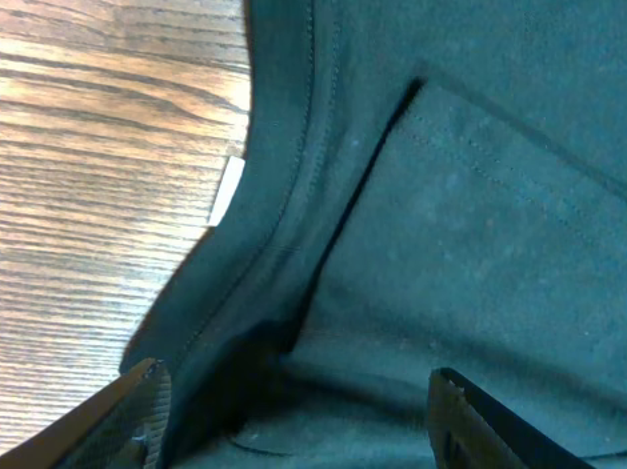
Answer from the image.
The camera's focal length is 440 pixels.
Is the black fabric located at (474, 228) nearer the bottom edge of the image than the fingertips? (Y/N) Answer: N.
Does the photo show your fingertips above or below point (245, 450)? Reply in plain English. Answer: The fingertips appear above point (245, 450) in the photo.
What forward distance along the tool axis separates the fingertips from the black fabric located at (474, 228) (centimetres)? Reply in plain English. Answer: The fingertips would draw level with the black fabric located at (474, 228) after a forward move of 8.2 cm.
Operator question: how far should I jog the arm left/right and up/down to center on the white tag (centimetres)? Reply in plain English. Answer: To face the white tag head-on, the hand should translate 2.3 cm left and 2.3 cm up.
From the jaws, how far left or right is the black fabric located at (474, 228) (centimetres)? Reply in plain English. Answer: Compared with the fingertips, the black fabric located at (474, 228) sits off to the side by 6.8 cm right.
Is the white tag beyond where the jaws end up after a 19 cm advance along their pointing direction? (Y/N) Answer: N
